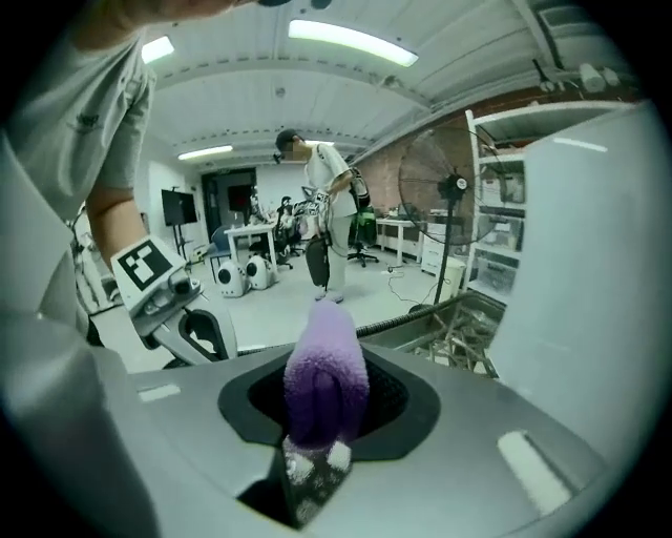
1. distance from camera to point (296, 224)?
127 inches
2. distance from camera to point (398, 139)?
105 inches
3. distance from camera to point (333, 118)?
96 inches
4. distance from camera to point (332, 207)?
48 inches
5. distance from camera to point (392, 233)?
134 inches
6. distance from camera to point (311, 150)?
44 inches
